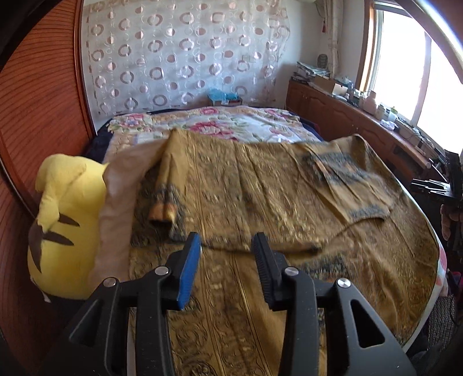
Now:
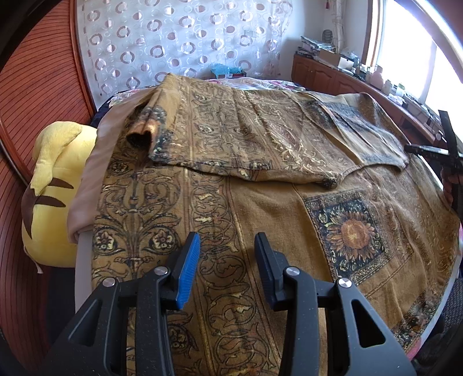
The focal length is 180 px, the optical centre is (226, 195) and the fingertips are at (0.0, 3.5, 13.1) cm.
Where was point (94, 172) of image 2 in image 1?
[114, 236]
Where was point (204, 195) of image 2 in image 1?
[216, 267]
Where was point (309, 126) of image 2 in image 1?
[303, 187]
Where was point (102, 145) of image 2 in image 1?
[115, 204]
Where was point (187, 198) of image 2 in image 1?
[203, 271]
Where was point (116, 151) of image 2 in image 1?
[135, 222]
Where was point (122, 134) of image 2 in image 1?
[137, 202]
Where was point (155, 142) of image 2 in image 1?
[174, 224]
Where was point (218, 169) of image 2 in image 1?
[226, 245]
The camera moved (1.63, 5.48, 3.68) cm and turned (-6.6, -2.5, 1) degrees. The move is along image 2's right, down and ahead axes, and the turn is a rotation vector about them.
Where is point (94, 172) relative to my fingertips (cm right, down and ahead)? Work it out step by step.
Same point in image 1: (114, 236)
Lens distortion: too large to triangulate
Depth ≈ 15.0 cm
Right of the camera ≈ -13.9 cm
Down from the camera ≈ -2.4 cm
From the fingertips = (right, down, depth) - fingertips = (-13.9, -2.4, 15.0) - (0.0, 3.5, 13.1) = (-13.9, -5.9, 1.9) cm
Between the fingers? no
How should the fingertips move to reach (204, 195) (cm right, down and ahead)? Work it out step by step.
Same point in image 1: (216, 267)
Lens distortion: too large to triangulate
Depth ≈ 14.5 cm
Right of the camera = (x - centre x) · depth / focal length = (204 - 226) · 14.5 / 180 = -1.8 cm
Down from the camera = (y - centre y) · depth / focal length = (195 - 195) · 14.5 / 180 = 0.0 cm
From the fingertips = (right, down, depth) - fingertips = (-1.8, 0.0, 14.5) - (0.0, 3.5, 13.1) = (-1.8, -3.5, 1.4) cm
Between the fingers? no
